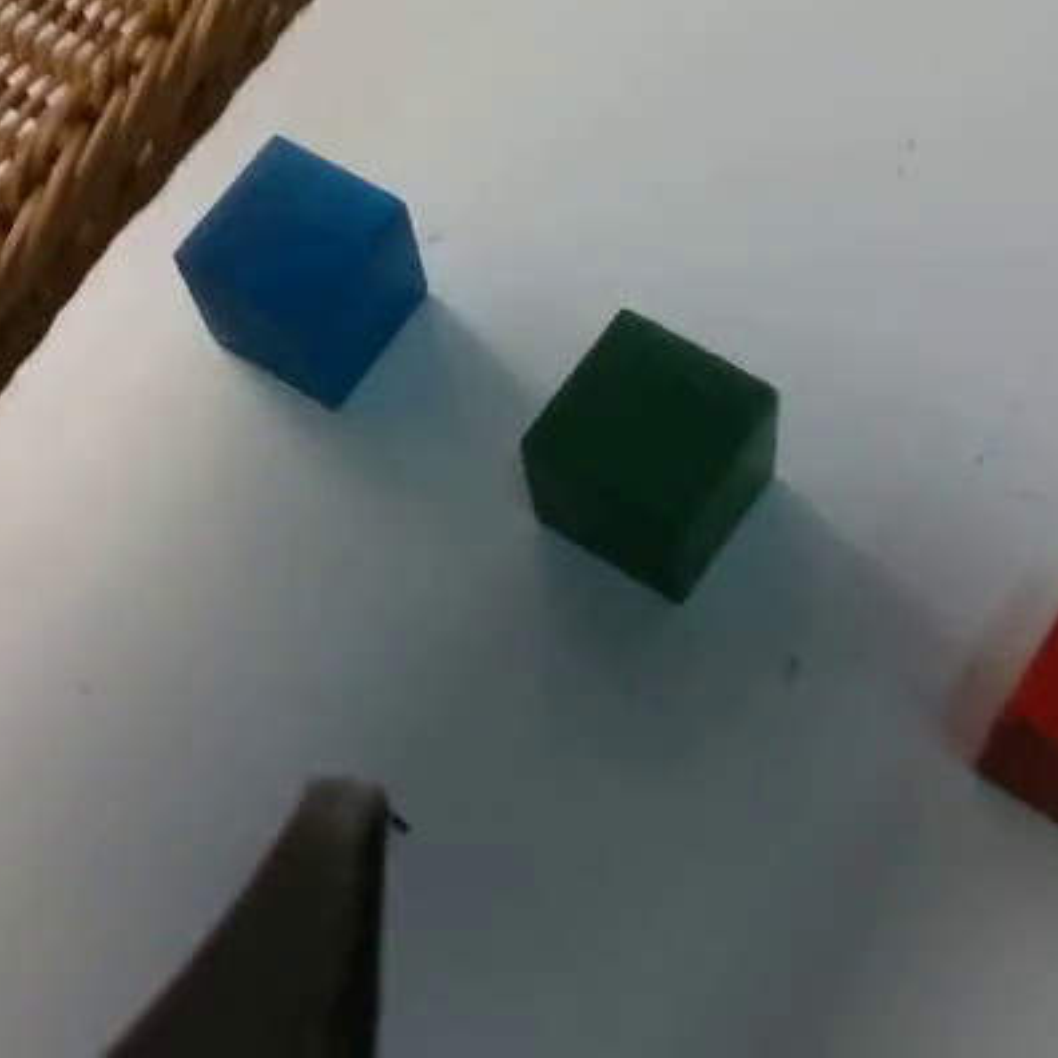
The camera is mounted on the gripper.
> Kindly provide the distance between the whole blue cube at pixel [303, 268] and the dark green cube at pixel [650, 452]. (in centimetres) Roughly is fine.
approximately 11 centimetres
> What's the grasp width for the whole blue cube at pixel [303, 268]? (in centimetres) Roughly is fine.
approximately 7 centimetres
